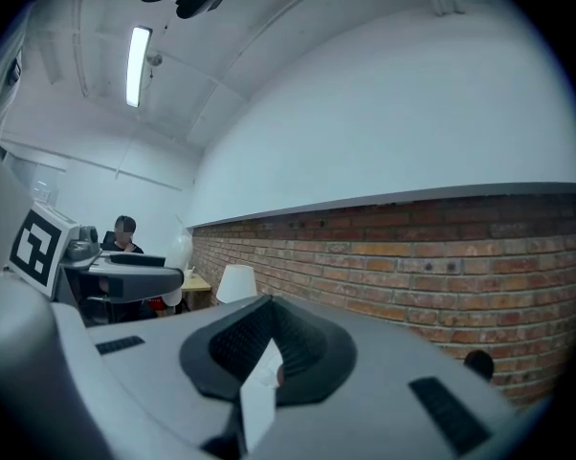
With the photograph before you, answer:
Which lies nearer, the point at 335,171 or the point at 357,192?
the point at 357,192

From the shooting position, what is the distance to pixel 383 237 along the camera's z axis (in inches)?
19.92

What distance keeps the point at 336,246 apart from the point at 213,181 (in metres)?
1.499

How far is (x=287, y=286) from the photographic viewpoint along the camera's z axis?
0.754 m

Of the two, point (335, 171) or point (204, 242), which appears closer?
point (335, 171)

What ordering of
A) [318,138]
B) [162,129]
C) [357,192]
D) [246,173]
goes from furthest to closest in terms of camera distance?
1. [162,129]
2. [246,173]
3. [318,138]
4. [357,192]

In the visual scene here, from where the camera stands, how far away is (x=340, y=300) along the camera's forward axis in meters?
0.562

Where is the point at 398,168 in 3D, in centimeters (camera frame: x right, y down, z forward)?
(35.5, -19.3, 38.2)

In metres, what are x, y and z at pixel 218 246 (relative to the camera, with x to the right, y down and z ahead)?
(-0.715, 0.171, 1.394)

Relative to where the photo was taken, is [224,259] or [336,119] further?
[224,259]

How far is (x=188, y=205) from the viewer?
2.208 meters

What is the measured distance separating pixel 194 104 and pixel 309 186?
7.143 ft

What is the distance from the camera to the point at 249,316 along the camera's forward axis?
81 mm

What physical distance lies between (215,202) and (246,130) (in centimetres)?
75.8

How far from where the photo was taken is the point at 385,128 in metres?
0.416

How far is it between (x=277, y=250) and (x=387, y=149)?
0.717 meters

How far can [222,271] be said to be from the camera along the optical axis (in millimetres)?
1249

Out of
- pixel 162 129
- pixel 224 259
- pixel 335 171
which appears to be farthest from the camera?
pixel 162 129

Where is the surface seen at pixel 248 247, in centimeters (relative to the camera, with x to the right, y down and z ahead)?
(-29.6, 13.0, 104.9)

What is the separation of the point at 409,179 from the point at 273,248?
29.36 inches

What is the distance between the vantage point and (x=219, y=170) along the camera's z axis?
141.6 cm

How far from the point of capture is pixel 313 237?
2.333 ft

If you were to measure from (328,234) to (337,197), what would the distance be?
20.6 cm
